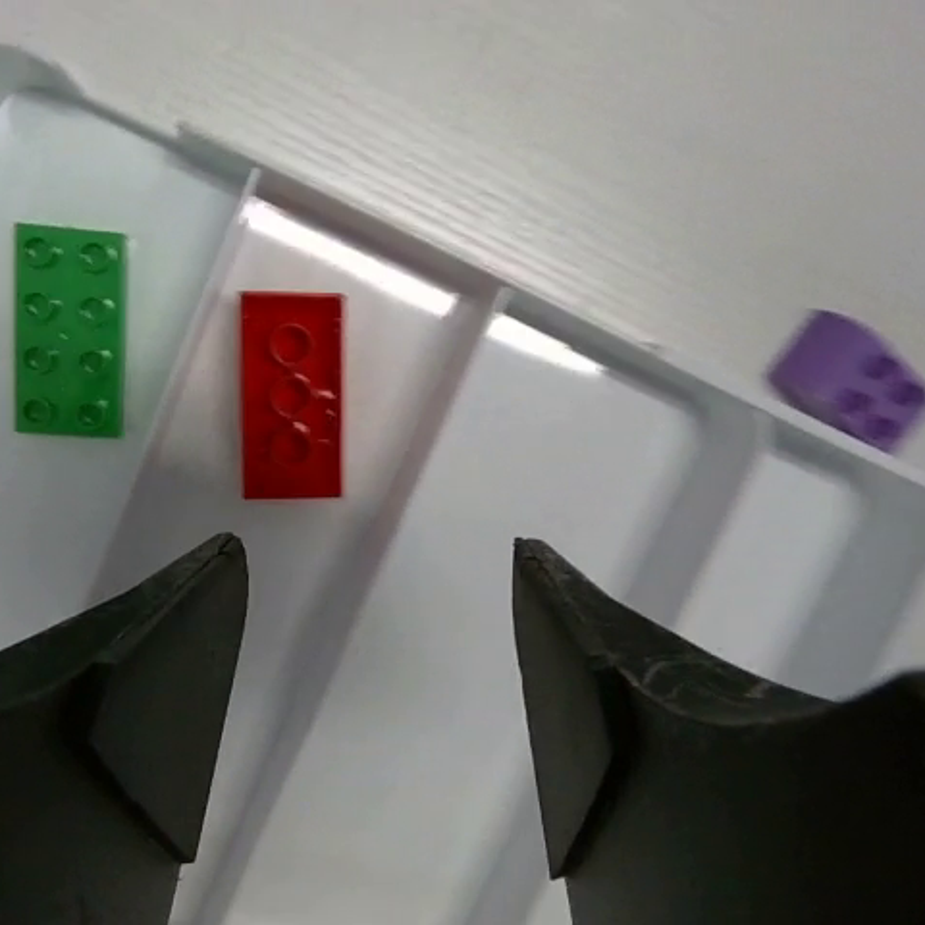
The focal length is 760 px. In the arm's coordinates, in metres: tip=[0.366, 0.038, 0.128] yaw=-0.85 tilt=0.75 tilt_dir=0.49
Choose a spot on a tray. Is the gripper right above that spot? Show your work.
Tray: pixel (372, 789)
Going straight down, the gripper lands at: (326, 477)
Offset right in the picture ≈ 0.019 m
Offset up in the picture ≈ -0.126 m
Picture right, in the arm's axes = (cos(yaw), sin(yaw)) = (cos(-0.85), sin(-0.85)) = (0.660, -0.751)
Picture up, in the arm's axes = (-sin(yaw), cos(yaw)) = (0.751, 0.660)
Move = offset right * picture right + offset up * picture up = 0.019 * (0.660, -0.751) + (-0.126) * (0.751, 0.660) = (-0.082, -0.097) m
New position = tip + move = (0.366, 0.038) + (-0.082, -0.097) = (0.284, -0.059) m
Distance to move = sqrt((-0.082)^2 + (-0.097)^2) = 0.127 m
Lined up (within 0.02 m)? 0.127 >= 0.02, so no
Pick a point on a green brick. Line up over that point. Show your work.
Green brick: pixel (68, 268)
Going straight down, the gripper lands at: (326, 477)
Offset right in the picture ≈ -0.076 m
Offset up in the picture ≈ 0.064 m
Picture right, in the arm's axes = (cos(yaw), sin(yaw)) = (cos(-0.85), sin(-0.85)) = (0.660, -0.751)
Picture up, in the arm's axes = (-sin(yaw), cos(yaw)) = (0.751, 0.660)
Move = offset right * picture right + offset up * picture up = -0.076 * (0.660, -0.751) + 0.064 * (0.751, 0.660) = (-0.002, 0.099) m
New position = tip + move = (0.366, 0.038) + (-0.002, 0.099) = (0.364, 0.137) m
Distance to move = sqrt((-0.002)^2 + 0.099^2) = 0.099 m
Already lined up (within 0.02 m)? 0.099 >= 0.02, so no
